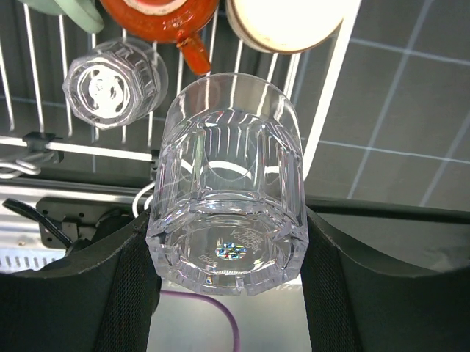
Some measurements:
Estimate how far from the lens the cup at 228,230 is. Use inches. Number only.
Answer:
4.1
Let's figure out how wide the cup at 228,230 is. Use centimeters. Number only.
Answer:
6.2
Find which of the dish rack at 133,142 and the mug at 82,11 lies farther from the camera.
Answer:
dish rack
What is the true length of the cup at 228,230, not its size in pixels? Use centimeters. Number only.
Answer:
10.2
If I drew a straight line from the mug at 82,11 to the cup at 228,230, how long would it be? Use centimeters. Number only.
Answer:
17.8
